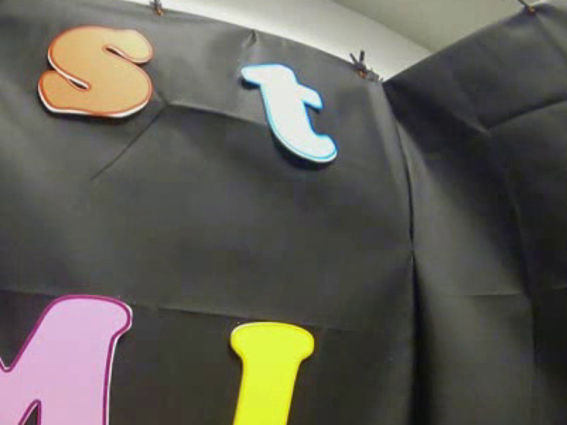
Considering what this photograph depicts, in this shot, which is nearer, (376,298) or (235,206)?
(235,206)

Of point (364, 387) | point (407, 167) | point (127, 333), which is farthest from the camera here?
point (407, 167)

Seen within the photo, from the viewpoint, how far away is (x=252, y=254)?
2.473 ft

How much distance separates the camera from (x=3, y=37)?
0.689 metres

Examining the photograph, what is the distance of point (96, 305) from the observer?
1.907 feet

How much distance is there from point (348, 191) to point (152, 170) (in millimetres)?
410

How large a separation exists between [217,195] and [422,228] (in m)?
0.517

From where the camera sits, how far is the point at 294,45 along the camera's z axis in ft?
3.584

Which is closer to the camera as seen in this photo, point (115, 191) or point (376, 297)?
point (115, 191)

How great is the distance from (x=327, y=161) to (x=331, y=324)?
1.170ft

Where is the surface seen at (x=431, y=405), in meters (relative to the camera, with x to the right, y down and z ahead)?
(0.357, 0.400, 0.856)

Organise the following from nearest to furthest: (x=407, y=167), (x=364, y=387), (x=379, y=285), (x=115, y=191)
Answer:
(x=115, y=191)
(x=364, y=387)
(x=379, y=285)
(x=407, y=167)

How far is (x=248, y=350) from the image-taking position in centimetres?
69.7

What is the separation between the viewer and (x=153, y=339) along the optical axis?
61.6 centimetres

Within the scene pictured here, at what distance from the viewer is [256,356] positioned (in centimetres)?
70.4

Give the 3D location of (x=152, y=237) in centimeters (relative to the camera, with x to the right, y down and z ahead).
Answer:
(-20.1, 4.4, 66.6)

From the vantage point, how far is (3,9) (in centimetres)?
71.9

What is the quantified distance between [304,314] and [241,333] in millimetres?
136

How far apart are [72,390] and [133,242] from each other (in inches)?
10.56

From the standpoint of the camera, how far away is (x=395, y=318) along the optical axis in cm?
91.1

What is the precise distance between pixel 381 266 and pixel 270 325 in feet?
1.022

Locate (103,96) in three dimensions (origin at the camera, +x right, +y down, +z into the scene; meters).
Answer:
(-0.280, -0.239, 0.725)
